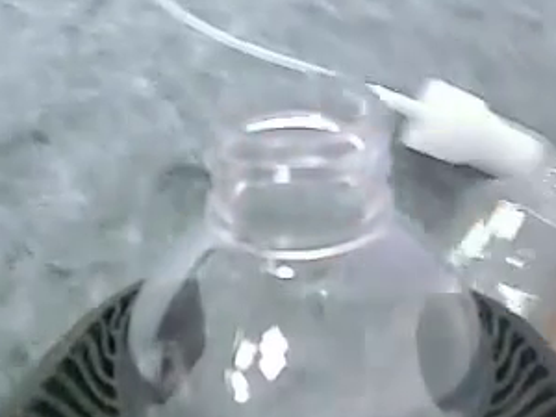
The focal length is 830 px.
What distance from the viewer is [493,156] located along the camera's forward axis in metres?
0.25

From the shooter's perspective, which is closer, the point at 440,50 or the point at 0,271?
the point at 0,271

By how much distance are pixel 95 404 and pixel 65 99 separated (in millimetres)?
162

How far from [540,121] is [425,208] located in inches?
2.17

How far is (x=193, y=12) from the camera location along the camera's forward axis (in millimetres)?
267

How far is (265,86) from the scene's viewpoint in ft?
0.85

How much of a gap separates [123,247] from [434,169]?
9.6cm

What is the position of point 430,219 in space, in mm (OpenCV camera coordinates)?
(46, 3, 250)

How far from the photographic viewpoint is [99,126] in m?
0.25

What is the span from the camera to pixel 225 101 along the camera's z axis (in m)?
0.26

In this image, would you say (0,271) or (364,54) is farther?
(364,54)

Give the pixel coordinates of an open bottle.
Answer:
(297, 327)

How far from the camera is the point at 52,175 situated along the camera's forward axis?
240 mm

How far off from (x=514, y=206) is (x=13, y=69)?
0.511 feet

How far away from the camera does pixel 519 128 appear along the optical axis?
0.25 meters

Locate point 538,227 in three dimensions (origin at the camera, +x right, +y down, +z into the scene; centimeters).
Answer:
(8.1, 0.6, 25.5)

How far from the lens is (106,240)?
9.23 inches
